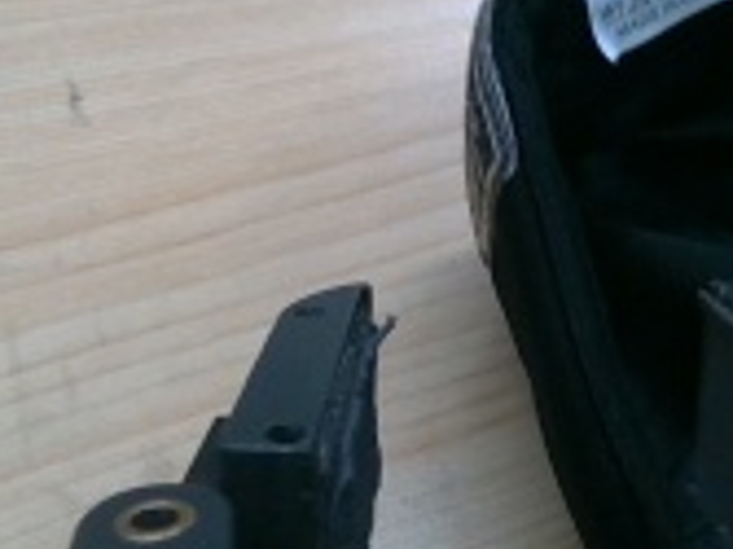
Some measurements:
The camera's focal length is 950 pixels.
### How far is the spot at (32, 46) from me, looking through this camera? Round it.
9 in.

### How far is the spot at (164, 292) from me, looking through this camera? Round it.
8 in.

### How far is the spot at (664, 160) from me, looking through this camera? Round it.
7 in.

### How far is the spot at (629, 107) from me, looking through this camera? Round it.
7 in.

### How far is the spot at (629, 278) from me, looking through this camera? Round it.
6 in.

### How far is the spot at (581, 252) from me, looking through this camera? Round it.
4 in.

